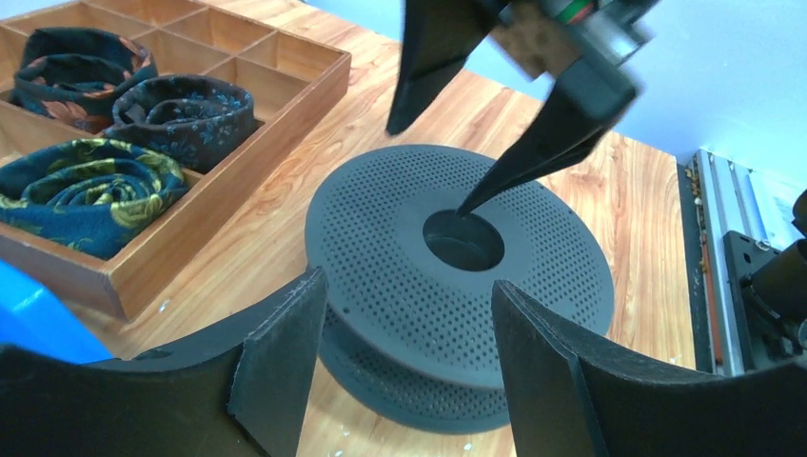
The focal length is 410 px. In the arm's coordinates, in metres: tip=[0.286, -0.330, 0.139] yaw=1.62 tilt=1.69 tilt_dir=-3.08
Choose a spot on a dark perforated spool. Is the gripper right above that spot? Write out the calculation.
Dark perforated spool: pixel (410, 342)
Spot straight below the gripper: (368, 424)
Error right in the picture ≈ 0.014 m
Error up in the picture ≈ 0.018 m
Picture right, in the arm's axes = (cos(yaw), sin(yaw)) = (cos(1.62), sin(1.62)) = (-0.049, 0.999)
Picture up, in the arm's axes = (-sin(yaw), cos(yaw)) = (-0.999, -0.049)
Move = error right · picture right + error up · picture up = 0.014 · (-0.049, 0.999) + 0.018 · (-0.999, -0.049) = (-0.019, 0.013) m
Target = tip + move = (0.286, -0.330) + (-0.019, 0.013) = (0.267, -0.317) m
Length of the move = √((-0.019)² + 0.013²) = 0.023 m
Lined up (within 0.02 m)? 0.023 ≥ 0.02, so no
